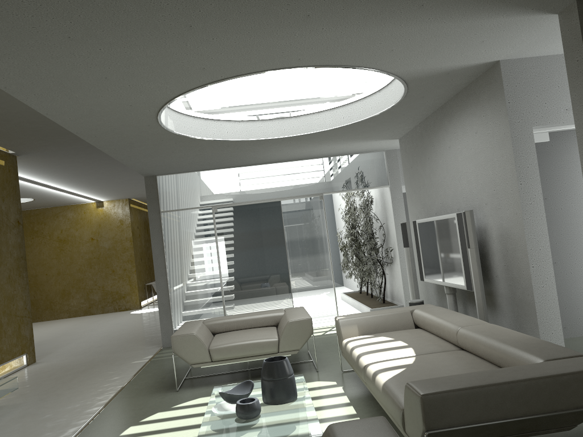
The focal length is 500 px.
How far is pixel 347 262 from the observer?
33.3ft

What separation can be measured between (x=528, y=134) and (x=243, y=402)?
3.17m

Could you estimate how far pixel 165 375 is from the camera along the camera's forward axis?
19.6 feet

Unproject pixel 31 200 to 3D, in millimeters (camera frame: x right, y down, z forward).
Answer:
(-6765, -467, 13143)

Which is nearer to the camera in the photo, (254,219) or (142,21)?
(142,21)

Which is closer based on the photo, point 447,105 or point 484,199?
point 484,199

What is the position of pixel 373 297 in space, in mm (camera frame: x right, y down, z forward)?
(1608, 1563, 9938)

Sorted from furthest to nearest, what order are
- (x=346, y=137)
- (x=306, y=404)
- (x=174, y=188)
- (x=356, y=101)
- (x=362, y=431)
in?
(x=174, y=188) > (x=346, y=137) > (x=356, y=101) > (x=306, y=404) > (x=362, y=431)

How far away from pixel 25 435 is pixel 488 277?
4.49m

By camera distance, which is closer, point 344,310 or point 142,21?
point 142,21

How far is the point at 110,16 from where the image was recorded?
8.96ft

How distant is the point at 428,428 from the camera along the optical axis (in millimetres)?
2397

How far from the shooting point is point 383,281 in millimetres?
9444

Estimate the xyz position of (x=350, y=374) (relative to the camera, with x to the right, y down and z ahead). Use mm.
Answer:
(594, 1555, 5041)

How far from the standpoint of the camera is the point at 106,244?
14.9 metres

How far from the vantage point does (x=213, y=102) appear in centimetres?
542

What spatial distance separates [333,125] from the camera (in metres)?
6.13

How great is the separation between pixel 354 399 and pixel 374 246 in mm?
4301

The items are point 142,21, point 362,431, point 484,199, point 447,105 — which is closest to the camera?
point 362,431

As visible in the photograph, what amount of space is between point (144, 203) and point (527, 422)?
15.9 metres

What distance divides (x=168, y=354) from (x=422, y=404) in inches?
218

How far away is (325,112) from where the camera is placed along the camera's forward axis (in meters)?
6.17

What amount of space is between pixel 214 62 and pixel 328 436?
2.60 meters
